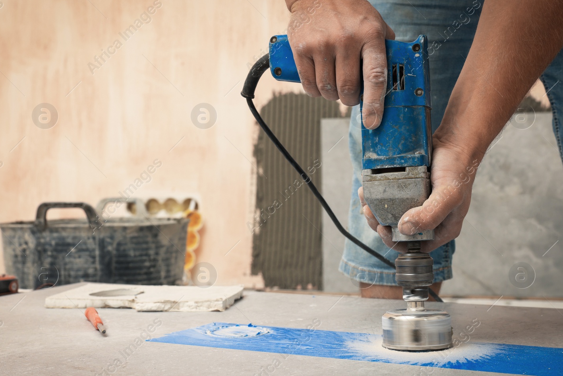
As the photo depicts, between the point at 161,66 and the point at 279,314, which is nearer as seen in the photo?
the point at 279,314

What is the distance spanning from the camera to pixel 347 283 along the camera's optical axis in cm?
262

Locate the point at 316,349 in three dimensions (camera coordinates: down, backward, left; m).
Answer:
(0.23, -0.68, -0.05)

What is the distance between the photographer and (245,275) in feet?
9.40

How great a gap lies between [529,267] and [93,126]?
277 centimetres

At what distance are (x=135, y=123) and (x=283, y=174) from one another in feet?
3.56

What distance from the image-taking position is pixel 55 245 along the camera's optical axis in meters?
1.63

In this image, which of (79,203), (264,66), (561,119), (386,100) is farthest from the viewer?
(79,203)

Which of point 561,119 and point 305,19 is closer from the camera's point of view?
point 305,19

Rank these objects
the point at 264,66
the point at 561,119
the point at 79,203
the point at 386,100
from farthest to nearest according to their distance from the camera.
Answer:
the point at 79,203, the point at 561,119, the point at 264,66, the point at 386,100

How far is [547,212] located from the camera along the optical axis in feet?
8.14

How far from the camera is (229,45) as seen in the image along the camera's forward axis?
304 cm

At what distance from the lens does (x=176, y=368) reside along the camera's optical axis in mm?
592

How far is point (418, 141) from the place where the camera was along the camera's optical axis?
27.0 inches

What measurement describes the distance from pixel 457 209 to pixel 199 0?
2.76m

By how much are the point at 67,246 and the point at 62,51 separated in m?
2.17

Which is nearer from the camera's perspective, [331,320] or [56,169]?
[331,320]

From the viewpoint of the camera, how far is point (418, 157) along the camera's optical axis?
2.23ft

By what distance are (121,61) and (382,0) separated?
2.43m

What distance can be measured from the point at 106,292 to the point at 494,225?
2088mm

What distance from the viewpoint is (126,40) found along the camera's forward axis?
320cm

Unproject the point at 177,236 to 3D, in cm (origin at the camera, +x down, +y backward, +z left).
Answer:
(19, -189, 40)

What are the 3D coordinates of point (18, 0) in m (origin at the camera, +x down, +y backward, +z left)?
(-1.29, -3.39, 1.82)
